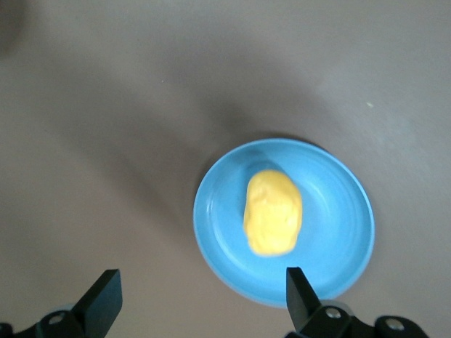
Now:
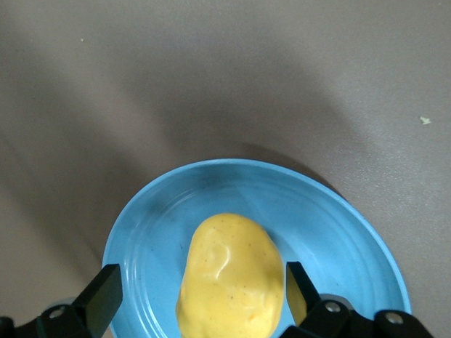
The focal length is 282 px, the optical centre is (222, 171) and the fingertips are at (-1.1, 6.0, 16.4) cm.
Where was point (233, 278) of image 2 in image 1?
[273, 201]
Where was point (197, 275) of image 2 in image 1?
[254, 202]
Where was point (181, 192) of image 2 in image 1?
[235, 164]
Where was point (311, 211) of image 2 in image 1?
[313, 164]
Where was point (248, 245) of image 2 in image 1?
[279, 185]
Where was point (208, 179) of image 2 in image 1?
[250, 153]
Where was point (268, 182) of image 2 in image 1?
[286, 151]
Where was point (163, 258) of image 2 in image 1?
[227, 206]
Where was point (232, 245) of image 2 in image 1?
[271, 185]
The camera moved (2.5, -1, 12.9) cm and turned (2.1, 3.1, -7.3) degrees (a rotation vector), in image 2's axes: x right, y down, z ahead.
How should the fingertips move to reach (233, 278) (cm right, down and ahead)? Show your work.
Same point in image 1: (273, 201)
Lens distortion: small
With the camera's turn undone = (273, 201) rotated by (-2.1, -3.1, 7.3) degrees = (253, 216)
Shift in y = 216 - 278 = -62 px
Pixels from centre = 216 - 171 = 45 px
Depth = (focal length * move down - pixels from centre * move ahead) / shift = (282 * (-1) - 45 * 12.9) / (-62) = (-282 - 580.5) / (-62) = -862.5 / (-62) = 13.9 cm
Right of the camera = (x - centre x) * depth / focal length = (233 - 222) * 13.9 / 282 = 0.5 cm
Down from the camera = (y - centre y) * depth / focal length = (278 - 171) * 13.9 / 282 = 5.3 cm
Offset = (right, down, depth) - fingertips = (0.5, 5.3, 13.9) - (-1.1, 6.0, 16.4) = (1.6, -0.7, -2.5) cm
If I closed now, would that point be between the fingertips? yes
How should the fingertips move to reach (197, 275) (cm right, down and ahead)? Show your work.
Same point in image 1: (254, 202)
Lens distortion: small
With the camera's turn undone = (254, 202) rotated by (-2.1, -3.1, 7.3) degrees = (234, 215)
Shift in y = 215 - 275 = -60 px
Pixels from centre = 215 - 171 = 44 px
Depth = (focal length * move down - pixels from centre * move ahead) / shift = (282 * (-1) - 44 * 12.9) / (-60) = (-282 - 567.6) / (-60) = -849.6 / (-60) = 14.2 cm
Right of the camera = (x - centre x) * depth / focal length = (197 - 222) * 14.2 / 282 = -1.3 cm
Down from the camera = (y - centre y) * depth / focal length = (275 - 171) * 14.2 / 282 = 5.2 cm
Offset = (right, down, depth) - fingertips = (-1.3, 5.2, 14.2) - (-1.1, 6.0, 16.4) = (-0.2, -0.8, -2.2) cm
If I closed now, would that point be between the fingertips? yes
